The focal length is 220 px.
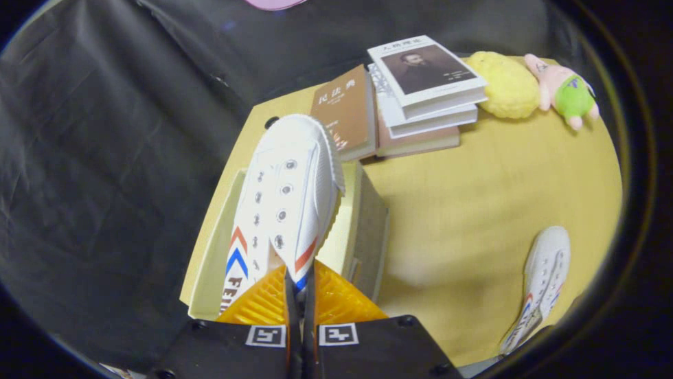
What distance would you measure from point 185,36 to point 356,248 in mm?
1058

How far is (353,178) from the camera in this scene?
0.742 feet

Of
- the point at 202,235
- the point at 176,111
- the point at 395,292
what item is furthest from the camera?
the point at 176,111

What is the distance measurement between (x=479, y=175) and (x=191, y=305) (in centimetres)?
49.1

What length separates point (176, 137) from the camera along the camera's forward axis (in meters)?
0.69

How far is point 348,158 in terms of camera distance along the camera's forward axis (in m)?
0.41

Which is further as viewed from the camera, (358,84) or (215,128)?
(215,128)

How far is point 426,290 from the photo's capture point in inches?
11.33

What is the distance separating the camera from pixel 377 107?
0.43 meters

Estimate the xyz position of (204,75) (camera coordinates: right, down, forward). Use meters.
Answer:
(-0.556, -0.576, 0.738)

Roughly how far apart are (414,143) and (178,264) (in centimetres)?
91.6

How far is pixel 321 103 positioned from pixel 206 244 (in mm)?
556

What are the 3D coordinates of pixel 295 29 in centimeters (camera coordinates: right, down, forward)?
(-11.3, -62.5, 57.1)

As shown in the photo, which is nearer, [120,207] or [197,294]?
[197,294]

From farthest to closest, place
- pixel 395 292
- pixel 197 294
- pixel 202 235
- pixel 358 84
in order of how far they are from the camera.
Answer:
1. pixel 202 235
2. pixel 358 84
3. pixel 395 292
4. pixel 197 294

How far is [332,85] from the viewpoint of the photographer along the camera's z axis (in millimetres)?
539

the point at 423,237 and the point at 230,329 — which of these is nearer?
the point at 230,329

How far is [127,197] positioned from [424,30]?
117.8 centimetres

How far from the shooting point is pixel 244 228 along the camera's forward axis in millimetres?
147

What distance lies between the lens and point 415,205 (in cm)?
36.3

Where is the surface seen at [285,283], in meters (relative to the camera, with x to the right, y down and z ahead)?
(-0.026, 0.059, 0.111)

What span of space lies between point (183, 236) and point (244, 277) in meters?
0.80

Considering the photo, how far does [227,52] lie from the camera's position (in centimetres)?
66.2
